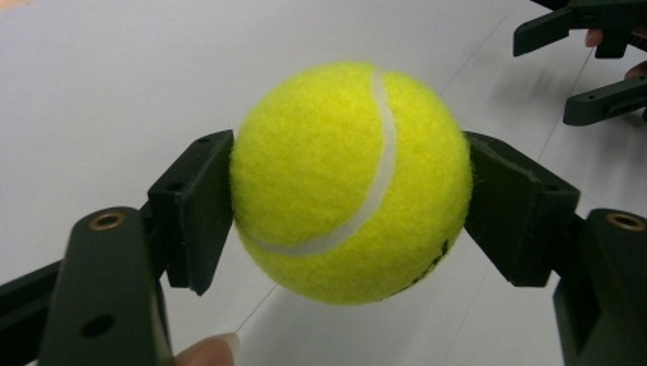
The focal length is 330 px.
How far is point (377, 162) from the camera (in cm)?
7.8
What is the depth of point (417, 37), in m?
0.321
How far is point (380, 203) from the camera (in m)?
0.077
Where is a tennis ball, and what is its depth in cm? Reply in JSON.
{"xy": [351, 168], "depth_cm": 7.8}
